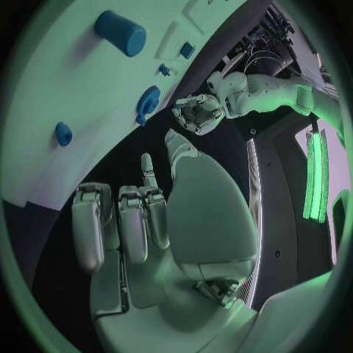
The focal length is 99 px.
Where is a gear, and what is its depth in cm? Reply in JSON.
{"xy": [146, 104], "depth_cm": 18.0}
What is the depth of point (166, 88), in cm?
22.6
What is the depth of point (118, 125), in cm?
16.6
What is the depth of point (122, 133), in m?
0.200
